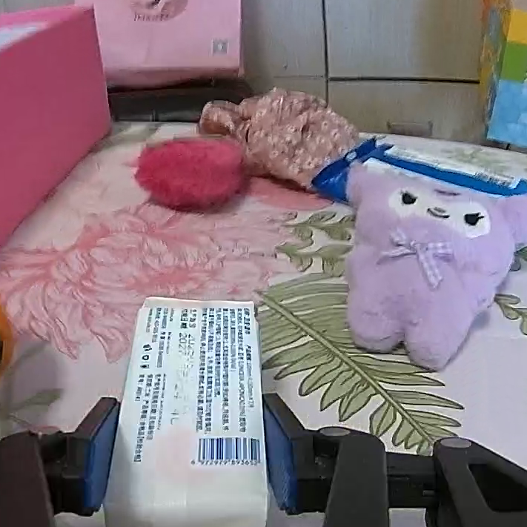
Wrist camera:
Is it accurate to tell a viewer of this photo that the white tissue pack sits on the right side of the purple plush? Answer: No
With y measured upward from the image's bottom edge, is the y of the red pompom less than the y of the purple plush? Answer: No
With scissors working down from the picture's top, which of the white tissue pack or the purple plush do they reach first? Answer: The purple plush
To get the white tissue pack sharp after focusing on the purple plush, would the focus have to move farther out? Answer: No
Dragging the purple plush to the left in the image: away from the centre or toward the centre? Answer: Toward the centre
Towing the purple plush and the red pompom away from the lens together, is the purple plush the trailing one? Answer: Yes
